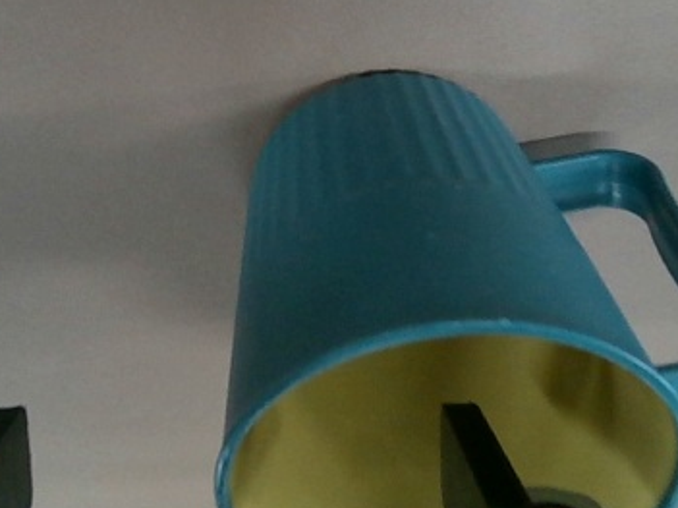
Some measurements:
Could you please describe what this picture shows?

A teal-blue mug with a yellow interior and a ribbed base lies against a plain pale surface, with dark gripper fingers visible at the lower part of the view.

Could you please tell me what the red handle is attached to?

The handle is actually teal-blue rather than red, and it is attached to a mug.

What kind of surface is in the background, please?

It is a plain, pale greyish surface with some soft shadows on it.

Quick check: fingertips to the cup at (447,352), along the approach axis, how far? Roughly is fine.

3 centimeters

